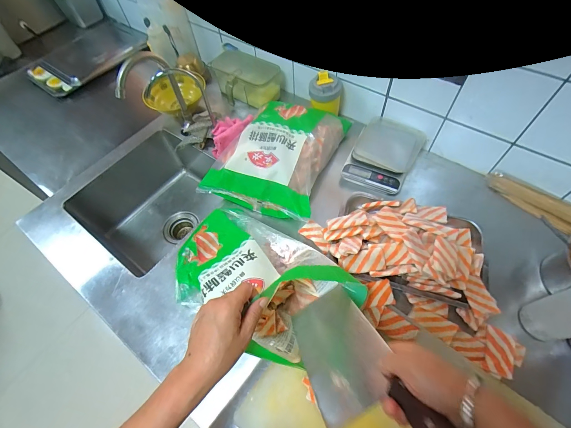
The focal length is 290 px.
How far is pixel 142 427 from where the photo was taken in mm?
290

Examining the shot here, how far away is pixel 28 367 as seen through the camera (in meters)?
1.210

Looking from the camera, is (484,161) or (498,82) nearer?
(498,82)

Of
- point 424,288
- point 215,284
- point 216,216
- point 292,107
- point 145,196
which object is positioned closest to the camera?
point 215,284

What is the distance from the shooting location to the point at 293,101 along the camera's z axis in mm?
960

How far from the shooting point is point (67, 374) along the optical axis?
1288mm

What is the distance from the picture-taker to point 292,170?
2.191ft

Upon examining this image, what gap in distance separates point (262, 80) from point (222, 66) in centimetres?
14.0

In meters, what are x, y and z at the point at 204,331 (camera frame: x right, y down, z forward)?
(-0.094, 0.137, 0.336)

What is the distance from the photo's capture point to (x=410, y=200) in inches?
24.51

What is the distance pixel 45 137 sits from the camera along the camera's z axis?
2.912 feet

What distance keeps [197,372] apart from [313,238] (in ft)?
1.266

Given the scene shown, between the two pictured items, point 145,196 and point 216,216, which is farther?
point 145,196

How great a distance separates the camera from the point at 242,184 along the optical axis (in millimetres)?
683

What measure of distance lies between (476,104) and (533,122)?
109mm

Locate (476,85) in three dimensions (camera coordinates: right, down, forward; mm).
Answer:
(391, -264, 592)

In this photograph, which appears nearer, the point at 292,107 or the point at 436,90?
the point at 436,90

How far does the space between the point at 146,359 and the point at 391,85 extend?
81.0 cm

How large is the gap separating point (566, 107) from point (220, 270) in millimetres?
691

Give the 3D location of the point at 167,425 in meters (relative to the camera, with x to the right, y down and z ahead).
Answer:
(-0.119, 0.213, 0.292)

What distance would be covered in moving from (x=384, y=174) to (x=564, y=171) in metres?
0.356

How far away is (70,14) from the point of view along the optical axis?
3.978 ft

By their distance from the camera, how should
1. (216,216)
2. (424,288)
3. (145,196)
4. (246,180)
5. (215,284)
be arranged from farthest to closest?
1. (145,196)
2. (246,180)
3. (216,216)
4. (424,288)
5. (215,284)
